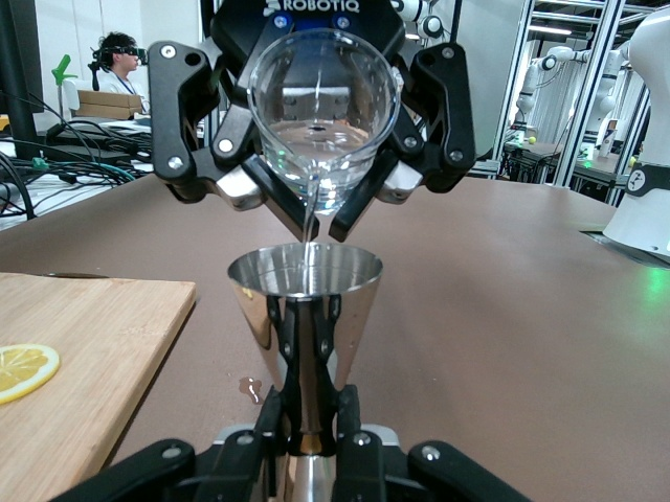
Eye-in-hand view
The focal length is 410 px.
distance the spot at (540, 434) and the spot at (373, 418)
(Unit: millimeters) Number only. 115
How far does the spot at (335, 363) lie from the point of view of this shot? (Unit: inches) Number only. 4.9
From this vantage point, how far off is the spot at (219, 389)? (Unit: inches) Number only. 11.2
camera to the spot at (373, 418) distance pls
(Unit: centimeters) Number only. 27.4
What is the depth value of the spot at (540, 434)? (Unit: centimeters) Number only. 27.4
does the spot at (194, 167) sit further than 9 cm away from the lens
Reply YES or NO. YES
